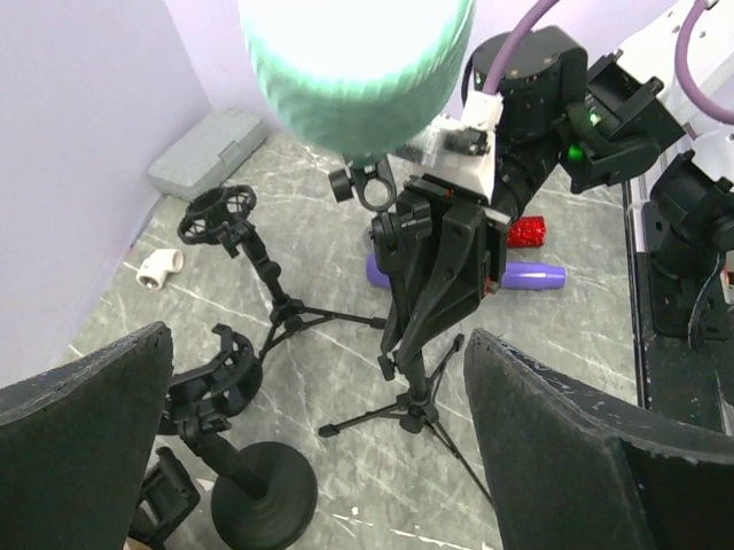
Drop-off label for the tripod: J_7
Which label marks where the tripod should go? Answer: The tripod should go to J_7.
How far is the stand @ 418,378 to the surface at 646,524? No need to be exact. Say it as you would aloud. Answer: Thirty-six centimetres
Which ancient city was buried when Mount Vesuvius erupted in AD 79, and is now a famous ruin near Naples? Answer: That city was Pompeii.
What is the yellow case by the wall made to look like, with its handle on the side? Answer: The case by the wall is grey, not yellow.
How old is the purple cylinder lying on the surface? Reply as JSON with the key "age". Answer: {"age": "can't tell from the photo"}
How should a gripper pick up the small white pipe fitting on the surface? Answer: Close the jaws gently around the outside of its body, and lift it straight up once the grip is steady.
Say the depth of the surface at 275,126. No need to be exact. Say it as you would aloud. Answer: Ninety-two centimetres
